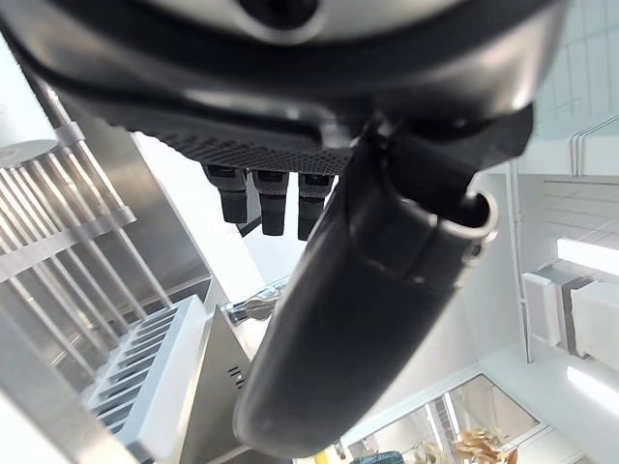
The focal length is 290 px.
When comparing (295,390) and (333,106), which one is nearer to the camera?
(333,106)

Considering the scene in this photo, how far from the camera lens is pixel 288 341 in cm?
7.9

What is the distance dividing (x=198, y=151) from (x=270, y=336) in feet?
0.180

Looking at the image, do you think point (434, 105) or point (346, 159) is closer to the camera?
point (434, 105)

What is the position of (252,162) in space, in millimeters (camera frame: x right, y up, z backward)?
(-21, 23, -85)

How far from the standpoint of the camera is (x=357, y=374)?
7.9cm

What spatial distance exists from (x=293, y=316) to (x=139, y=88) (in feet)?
0.189

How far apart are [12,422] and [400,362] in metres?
0.115

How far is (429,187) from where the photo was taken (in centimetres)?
6.3

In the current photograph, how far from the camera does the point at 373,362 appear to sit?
0.076 metres

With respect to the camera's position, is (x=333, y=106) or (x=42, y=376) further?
(x=42, y=376)

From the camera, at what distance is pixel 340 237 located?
0.211 feet

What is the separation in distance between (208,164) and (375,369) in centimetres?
8.0

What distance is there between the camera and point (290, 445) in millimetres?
92

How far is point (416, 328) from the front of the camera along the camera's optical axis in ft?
0.235

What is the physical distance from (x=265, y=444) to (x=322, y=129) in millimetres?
94

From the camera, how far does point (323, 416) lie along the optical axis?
0.084m

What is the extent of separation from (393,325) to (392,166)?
0.037 meters

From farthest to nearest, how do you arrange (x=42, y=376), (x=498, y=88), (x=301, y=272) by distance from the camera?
(x=42, y=376), (x=301, y=272), (x=498, y=88)

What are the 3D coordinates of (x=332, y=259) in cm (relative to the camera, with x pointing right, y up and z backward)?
(0.2, -0.4, -6.6)

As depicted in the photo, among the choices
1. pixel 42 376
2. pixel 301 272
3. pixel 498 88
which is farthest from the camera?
pixel 42 376

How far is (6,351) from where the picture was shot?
0.304ft

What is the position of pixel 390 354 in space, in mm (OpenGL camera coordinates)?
(17, -28, -75)
